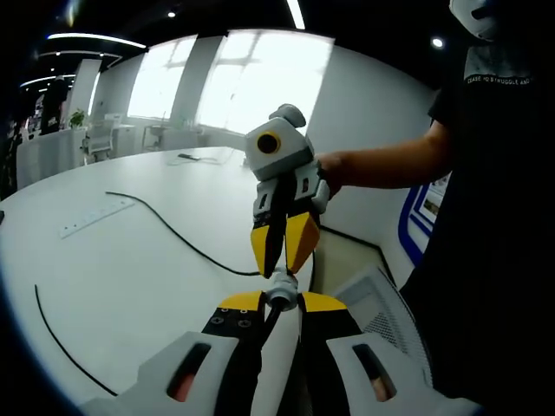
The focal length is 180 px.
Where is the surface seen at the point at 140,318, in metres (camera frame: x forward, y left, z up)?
(0.192, 0.225, -0.174)

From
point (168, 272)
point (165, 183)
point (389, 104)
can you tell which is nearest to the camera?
point (168, 272)

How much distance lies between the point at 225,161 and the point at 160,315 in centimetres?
127.2

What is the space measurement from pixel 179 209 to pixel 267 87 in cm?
246.5

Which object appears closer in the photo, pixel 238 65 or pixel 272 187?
pixel 272 187

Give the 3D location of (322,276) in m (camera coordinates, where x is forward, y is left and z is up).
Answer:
(1.676, -0.404, -0.645)

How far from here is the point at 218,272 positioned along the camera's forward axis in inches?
14.10

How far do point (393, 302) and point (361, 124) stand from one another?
7.745 feet

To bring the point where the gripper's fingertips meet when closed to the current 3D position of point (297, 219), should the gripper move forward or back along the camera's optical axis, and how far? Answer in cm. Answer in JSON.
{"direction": "forward", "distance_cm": 4.2}

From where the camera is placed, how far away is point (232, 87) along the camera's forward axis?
2.343m

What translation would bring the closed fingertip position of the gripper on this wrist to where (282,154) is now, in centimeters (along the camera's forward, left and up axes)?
(8.9, 0.2, 12.3)

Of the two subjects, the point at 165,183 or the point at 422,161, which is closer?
the point at 422,161

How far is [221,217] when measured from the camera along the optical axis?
1.864 feet

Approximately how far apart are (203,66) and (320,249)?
11.404 ft

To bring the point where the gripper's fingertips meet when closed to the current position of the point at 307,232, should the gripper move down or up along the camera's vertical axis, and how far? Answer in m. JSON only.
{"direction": "up", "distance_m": 0.041}

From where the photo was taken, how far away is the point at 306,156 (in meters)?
0.207

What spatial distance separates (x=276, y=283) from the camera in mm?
117

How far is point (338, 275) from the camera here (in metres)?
1.759

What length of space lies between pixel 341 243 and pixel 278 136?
2444 millimetres

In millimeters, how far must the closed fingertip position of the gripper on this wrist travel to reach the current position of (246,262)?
321

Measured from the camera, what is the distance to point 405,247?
169.4cm

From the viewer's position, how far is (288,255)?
0.137m

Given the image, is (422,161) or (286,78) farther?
(286,78)

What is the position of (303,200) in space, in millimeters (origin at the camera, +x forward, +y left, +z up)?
(173, -22, 9)

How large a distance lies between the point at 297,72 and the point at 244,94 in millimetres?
843

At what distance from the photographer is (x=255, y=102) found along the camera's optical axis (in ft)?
7.700

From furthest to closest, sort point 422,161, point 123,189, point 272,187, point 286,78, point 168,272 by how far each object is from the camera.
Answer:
1. point 286,78
2. point 123,189
3. point 168,272
4. point 422,161
5. point 272,187
